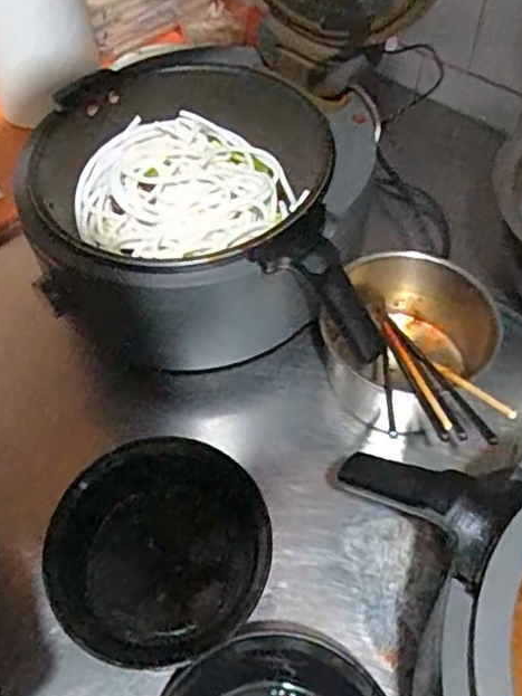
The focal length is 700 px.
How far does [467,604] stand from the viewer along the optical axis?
412 mm

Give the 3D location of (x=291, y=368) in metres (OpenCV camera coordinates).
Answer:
(0.030, 0.019, 0.710)

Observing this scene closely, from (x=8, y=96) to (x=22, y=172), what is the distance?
0.325m

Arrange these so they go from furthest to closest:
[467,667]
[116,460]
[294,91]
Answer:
[294,91] > [116,460] > [467,667]

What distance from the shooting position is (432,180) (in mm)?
912

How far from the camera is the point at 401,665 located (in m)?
0.549

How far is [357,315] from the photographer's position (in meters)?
0.577

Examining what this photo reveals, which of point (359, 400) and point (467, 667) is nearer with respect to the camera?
point (467, 667)

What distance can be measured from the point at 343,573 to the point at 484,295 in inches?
10.71

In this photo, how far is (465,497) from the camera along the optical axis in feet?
1.448

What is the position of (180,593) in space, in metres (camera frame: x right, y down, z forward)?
(-0.065, 0.193, 0.582)

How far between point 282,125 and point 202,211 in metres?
0.131

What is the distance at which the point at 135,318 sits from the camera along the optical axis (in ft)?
1.943

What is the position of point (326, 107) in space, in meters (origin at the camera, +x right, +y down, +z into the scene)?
(0.064, -0.231, 0.655)

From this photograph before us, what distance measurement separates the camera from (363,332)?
0.590 metres

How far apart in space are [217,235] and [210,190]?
0.175 feet

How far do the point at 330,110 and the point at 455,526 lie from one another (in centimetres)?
40.2

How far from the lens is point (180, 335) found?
0.603 metres

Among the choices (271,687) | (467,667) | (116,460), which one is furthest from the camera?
(116,460)

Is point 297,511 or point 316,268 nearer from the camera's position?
point 316,268

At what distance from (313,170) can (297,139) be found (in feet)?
0.116

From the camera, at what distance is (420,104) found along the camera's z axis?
0.912 meters

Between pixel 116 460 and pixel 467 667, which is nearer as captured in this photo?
pixel 467 667
